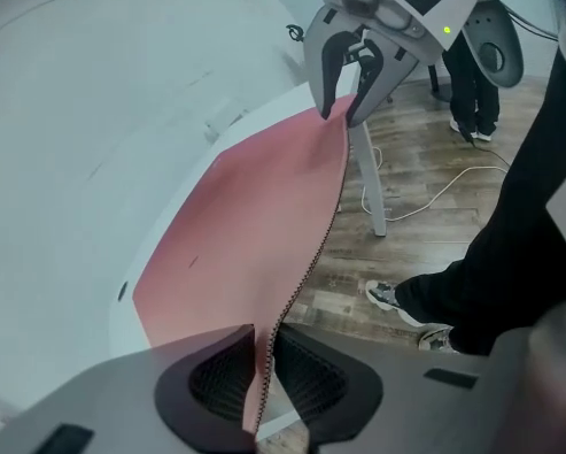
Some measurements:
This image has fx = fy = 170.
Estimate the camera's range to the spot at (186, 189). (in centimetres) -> 48.8 centimetres
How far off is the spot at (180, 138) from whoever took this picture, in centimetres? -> 70.7 centimetres
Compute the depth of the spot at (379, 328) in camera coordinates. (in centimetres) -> 62.8 centimetres
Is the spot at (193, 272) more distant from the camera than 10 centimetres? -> yes
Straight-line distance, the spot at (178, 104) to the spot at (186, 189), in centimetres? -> 59.4 centimetres
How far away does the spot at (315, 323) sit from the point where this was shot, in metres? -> 0.771 metres
